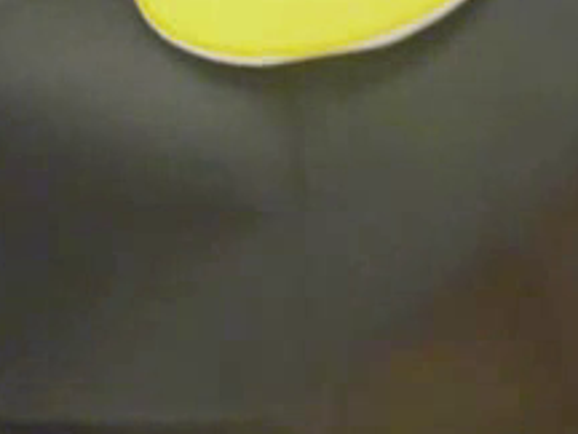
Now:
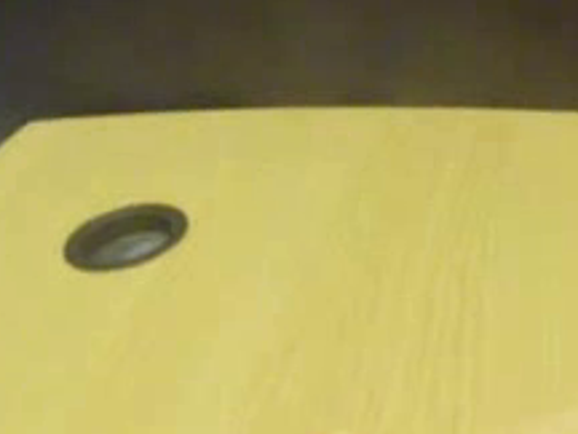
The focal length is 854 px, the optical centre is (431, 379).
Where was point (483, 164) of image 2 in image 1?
out of view
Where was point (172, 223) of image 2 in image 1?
out of view
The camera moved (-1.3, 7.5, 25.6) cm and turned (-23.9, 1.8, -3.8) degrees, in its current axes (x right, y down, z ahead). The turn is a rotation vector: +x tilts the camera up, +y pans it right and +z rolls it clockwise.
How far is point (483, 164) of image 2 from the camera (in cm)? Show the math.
Same point in image 1: out of view, so can't triangulate
Depth ≈ 42.4 cm
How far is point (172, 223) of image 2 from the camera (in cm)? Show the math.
Same point in image 1: out of view, so can't triangulate
Depth ≈ 38.3 cm
